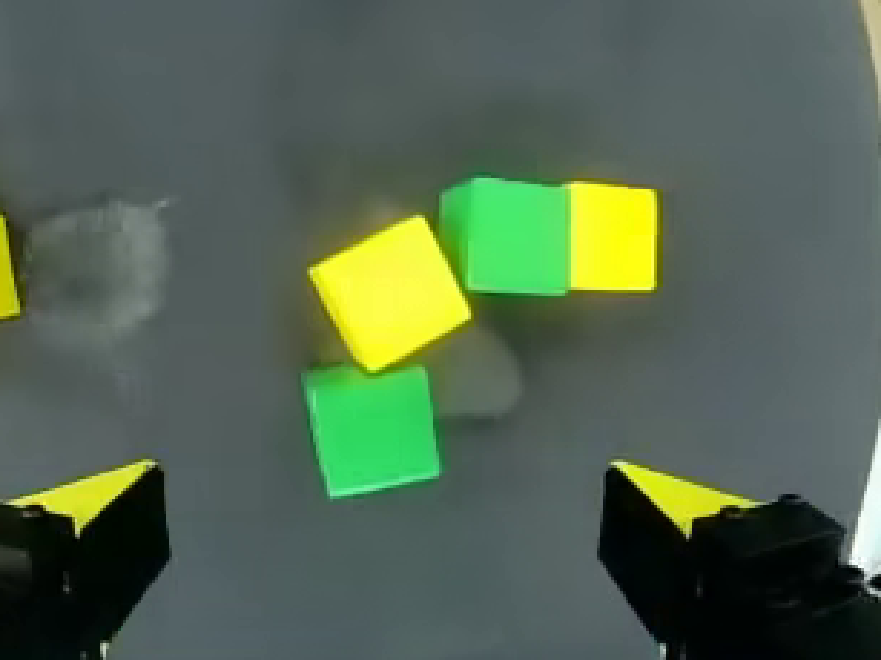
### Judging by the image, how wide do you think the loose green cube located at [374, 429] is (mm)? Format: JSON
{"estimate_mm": 30}

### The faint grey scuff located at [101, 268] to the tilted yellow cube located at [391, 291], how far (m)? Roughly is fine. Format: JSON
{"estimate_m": 0.08}

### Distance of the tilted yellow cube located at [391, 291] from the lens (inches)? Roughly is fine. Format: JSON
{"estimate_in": 6}

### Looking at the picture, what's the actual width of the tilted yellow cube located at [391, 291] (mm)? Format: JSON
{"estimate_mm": 32}

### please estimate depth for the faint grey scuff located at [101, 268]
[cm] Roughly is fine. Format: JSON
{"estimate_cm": 16}

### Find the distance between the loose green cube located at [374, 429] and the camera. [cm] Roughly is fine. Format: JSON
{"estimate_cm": 15}

